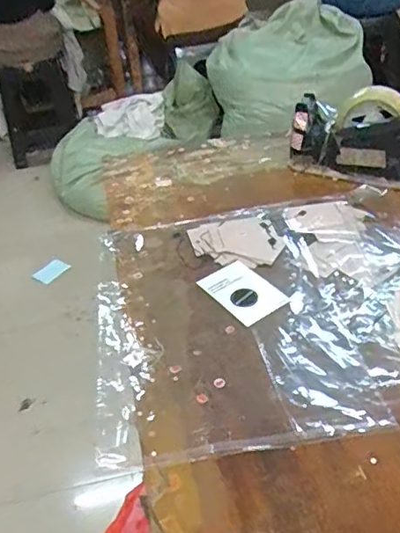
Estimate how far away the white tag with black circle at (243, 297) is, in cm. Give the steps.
Endpoints: (196, 282), (289, 301)
Actual span ≈ 10.5 cm
Span in the image = √((289 − 196)² + (301 − 282)²) = 95 px
Focal length ≈ 540 px
Depth = focal length × actual span ÷ span in the image = 540 × 10.5 ÷ 95 = 59.7 cm
